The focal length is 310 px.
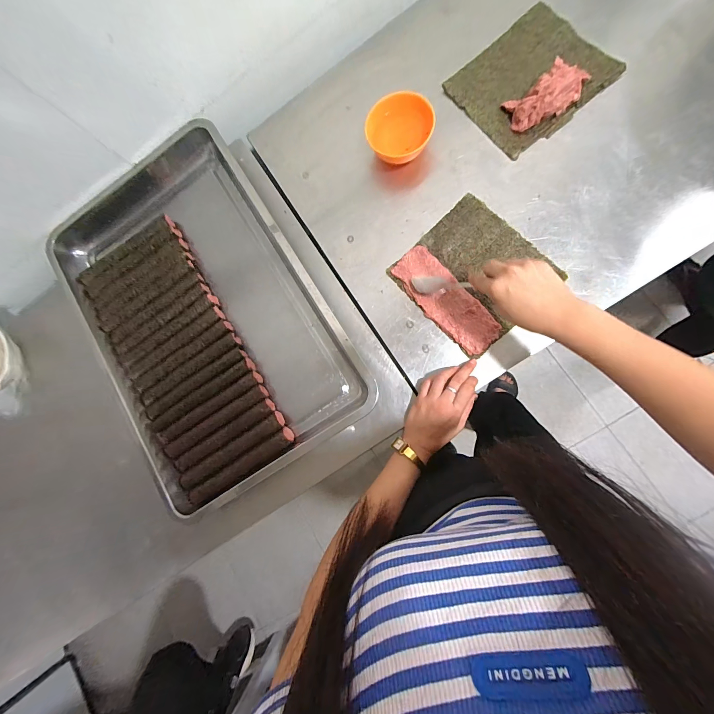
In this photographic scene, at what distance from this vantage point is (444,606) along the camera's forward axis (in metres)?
0.174

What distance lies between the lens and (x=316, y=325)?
51.9 centimetres

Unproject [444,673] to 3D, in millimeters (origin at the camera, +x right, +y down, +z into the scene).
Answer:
(43, 155, 152)

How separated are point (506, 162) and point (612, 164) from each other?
15.1cm

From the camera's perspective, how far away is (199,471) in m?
0.523

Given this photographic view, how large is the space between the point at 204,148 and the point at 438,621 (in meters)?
0.727

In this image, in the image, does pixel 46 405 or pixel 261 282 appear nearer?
pixel 261 282

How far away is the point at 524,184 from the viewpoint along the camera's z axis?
1.583 feet

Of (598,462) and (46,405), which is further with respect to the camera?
(598,462)

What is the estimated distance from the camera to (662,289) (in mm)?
1172

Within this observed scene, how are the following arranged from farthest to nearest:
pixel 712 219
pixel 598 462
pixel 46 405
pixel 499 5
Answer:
pixel 598 462
pixel 46 405
pixel 499 5
pixel 712 219

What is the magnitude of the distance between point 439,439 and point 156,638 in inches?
61.96

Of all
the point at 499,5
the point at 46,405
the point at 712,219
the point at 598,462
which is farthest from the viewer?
the point at 598,462

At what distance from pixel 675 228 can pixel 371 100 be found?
510 mm

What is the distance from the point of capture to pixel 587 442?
1.160 m

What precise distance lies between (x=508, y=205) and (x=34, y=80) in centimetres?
67.2

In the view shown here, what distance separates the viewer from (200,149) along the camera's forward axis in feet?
1.844

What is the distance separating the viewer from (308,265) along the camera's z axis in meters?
0.523

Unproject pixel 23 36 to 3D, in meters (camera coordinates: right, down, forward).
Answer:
(-0.406, -0.391, 0.377)

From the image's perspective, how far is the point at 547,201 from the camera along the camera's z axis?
1.556 feet

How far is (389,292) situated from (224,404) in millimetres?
333

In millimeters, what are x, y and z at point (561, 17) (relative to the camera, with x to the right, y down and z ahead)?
(321, -535, 487)
